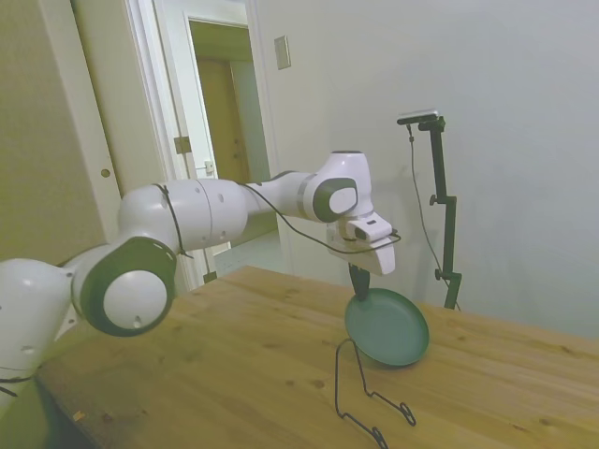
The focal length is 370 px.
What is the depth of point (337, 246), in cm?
85.1
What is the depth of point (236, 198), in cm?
54.5
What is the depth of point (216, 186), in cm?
53.3
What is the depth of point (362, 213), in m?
0.748
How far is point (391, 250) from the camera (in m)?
0.736
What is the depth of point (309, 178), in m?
0.692
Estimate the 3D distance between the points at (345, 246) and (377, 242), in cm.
10.9
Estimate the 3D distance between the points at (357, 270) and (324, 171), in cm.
25.6
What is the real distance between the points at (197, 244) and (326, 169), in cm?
27.8
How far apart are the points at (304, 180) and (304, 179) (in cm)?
0.3
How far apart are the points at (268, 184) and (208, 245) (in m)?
0.230
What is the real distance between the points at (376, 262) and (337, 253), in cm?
13.7
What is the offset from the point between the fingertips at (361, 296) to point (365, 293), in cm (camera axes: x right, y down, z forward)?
0.7, -0.8, -1.0
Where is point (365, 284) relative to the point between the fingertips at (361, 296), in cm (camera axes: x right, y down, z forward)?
0.5, -3.0, -2.2
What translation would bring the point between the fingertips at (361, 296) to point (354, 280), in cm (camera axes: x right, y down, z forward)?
-1.9, -3.9, -1.2
